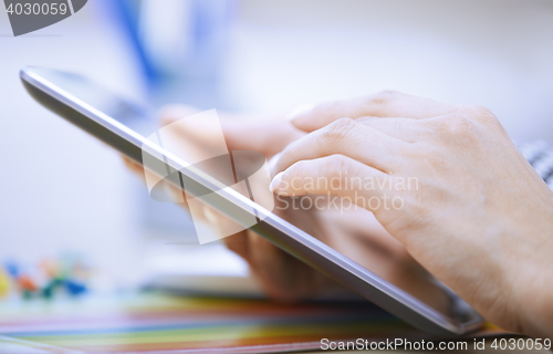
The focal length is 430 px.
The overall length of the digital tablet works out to 22.5 centimetres.
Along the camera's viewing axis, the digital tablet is 17.8 centimetres out.
